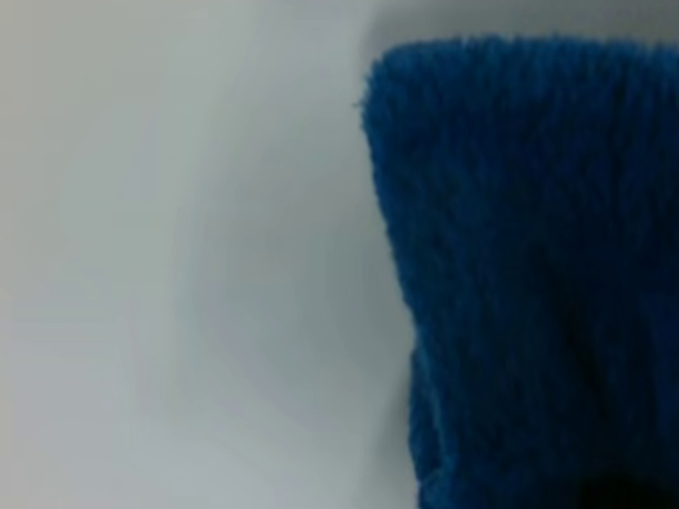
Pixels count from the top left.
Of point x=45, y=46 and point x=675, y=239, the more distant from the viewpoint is point x=45, y=46.
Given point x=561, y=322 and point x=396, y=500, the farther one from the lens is point x=396, y=500.
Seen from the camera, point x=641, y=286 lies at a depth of 110 millimetres.
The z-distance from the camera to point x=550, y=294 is 111 millimetres.
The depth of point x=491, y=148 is 108 millimetres.
